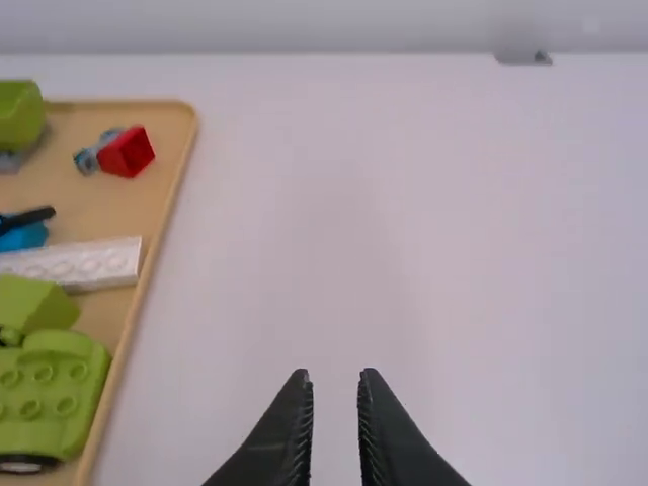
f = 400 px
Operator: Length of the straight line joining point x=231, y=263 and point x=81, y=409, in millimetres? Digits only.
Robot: 116
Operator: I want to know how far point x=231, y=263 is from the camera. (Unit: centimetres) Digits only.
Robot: 26.7
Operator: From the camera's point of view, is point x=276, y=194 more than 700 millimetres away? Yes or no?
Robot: No
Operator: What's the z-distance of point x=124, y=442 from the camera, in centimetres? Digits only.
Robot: 19.5
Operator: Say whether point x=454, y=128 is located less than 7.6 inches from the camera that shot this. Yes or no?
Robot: No
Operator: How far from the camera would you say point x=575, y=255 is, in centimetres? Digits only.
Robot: 27.6
